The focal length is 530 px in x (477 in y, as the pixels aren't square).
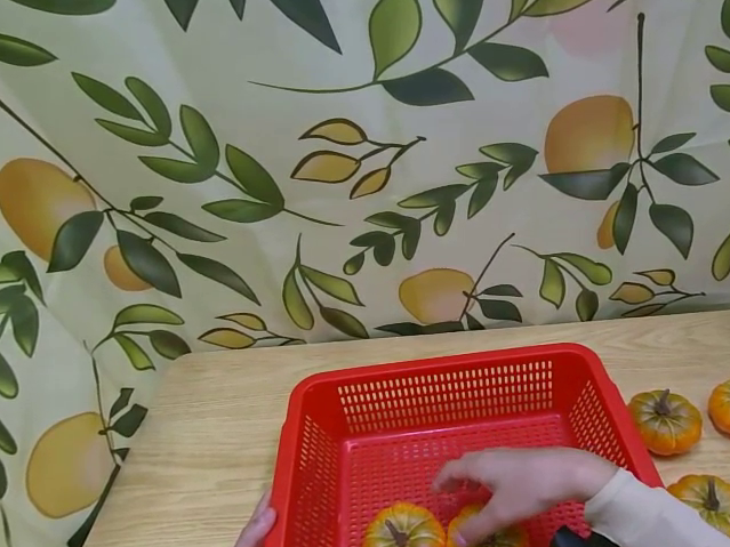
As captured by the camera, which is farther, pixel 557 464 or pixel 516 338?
pixel 516 338

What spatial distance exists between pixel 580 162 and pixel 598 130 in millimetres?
46

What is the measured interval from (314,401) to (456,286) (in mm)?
247

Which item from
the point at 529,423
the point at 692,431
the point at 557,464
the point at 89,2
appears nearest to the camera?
the point at 557,464

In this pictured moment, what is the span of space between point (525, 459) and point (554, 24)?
432 mm

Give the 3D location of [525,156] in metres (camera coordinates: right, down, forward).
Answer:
(0.176, -0.144, 0.562)

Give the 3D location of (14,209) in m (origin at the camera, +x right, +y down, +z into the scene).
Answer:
(-0.341, -0.071, 0.568)

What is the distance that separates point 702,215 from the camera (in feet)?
2.060

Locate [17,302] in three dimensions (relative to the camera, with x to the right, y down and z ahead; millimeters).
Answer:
(-323, 29, 547)

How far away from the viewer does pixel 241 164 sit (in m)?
0.596

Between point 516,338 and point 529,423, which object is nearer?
point 529,423

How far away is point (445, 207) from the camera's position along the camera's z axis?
2.001ft

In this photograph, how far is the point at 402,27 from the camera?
0.460m

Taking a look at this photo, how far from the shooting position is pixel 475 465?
470 millimetres

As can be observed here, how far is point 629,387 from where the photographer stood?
2.070 ft

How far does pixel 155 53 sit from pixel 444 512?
0.584 metres

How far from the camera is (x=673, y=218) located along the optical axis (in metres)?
0.634

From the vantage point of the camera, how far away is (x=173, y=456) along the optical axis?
0.709 meters

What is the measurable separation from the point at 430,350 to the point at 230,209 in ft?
1.123

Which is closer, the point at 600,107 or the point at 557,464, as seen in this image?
the point at 557,464

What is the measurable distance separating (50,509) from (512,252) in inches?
23.25

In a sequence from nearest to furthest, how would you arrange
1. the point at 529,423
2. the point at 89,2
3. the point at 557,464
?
the point at 557,464
the point at 89,2
the point at 529,423

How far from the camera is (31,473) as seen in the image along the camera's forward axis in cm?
58.1
